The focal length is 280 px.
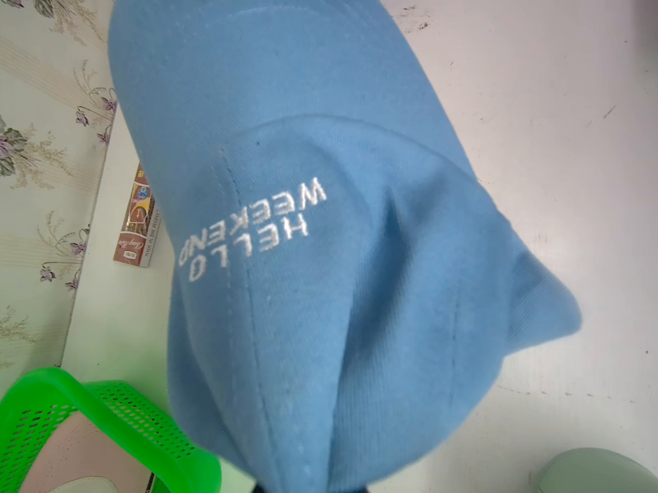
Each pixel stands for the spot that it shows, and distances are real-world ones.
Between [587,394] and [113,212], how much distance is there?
1.962 ft

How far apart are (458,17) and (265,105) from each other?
365 mm

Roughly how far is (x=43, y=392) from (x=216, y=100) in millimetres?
392

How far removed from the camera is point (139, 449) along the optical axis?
23.6cm

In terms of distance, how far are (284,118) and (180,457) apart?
0.325m

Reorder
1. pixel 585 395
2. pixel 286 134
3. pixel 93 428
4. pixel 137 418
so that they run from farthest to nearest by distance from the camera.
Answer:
pixel 93 428
pixel 137 418
pixel 585 395
pixel 286 134

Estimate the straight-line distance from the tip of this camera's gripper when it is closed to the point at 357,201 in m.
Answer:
0.065

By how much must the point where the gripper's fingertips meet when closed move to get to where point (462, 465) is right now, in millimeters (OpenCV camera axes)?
(132, 145, 177)

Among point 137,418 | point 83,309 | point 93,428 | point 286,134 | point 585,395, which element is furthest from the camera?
point 83,309

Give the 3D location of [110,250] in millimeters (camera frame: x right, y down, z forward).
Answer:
(-326, 5, 390)

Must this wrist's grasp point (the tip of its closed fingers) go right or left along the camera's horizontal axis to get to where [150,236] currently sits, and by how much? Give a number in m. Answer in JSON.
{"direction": "left", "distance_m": 0.242}

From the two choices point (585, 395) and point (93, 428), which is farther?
point (93, 428)

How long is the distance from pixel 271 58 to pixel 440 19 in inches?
13.59

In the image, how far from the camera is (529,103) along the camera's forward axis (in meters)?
0.307

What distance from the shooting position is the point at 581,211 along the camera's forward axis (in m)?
0.284

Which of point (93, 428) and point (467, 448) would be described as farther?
point (93, 428)

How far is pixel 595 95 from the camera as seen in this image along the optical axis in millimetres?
296

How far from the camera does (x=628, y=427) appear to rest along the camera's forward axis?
0.836 ft

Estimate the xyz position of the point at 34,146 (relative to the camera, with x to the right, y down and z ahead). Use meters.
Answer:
(-0.411, -0.131, 0.358)

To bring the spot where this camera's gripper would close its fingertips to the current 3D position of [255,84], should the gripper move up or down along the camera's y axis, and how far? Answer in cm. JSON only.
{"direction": "up", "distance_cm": 10.3}

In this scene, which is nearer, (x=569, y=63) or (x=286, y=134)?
(x=286, y=134)

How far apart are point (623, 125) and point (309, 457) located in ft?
1.319

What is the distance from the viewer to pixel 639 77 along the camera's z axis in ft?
0.954

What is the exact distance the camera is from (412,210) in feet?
0.307

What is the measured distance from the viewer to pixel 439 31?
0.338 metres

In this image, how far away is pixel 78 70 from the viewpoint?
1.318 feet

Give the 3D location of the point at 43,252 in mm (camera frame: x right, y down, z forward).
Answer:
(-417, 9, 377)
